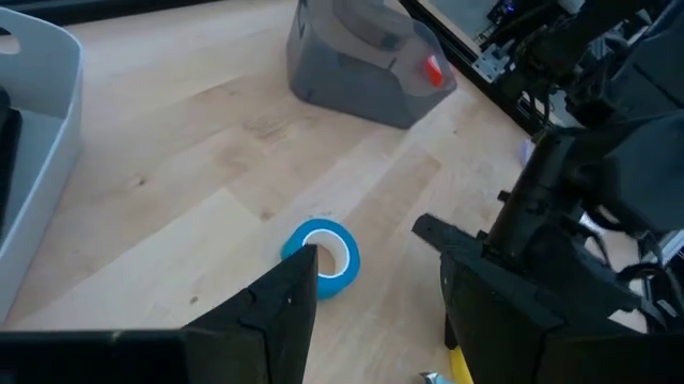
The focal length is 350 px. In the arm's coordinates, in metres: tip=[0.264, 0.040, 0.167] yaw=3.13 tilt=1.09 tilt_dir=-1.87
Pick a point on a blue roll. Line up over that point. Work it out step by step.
Blue roll: pixel (322, 233)
Spot straight below the gripper: (235, 364)
Gap right in the picture ~ 0.046 m
Gap up in the picture ~ 0.102 m
Picture right, in the arm's axes = (cos(yaw), sin(yaw)) = (cos(3.13), sin(3.13)) = (-1.000, 0.012)
Picture up, in the arm's axes = (-sin(yaw), cos(yaw)) = (-0.012, -1.000)
Move = gap right * picture right + gap up * picture up = 0.046 * (-1.000, 0.012) + 0.102 * (-0.012, -1.000) = (-0.047, -0.101) m
Goal = tip + move = (0.264, 0.040) + (-0.047, -0.101) = (0.217, -0.061) m
Length of the move = sqrt((-0.047)**2 + (-0.101)**2) = 0.111 m
Already lined up (within 0.02 m)? 0.111 >= 0.02, so no
